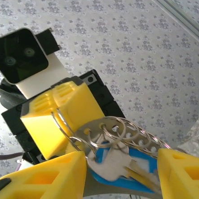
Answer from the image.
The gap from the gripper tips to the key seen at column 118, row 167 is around 0.6 centimetres.
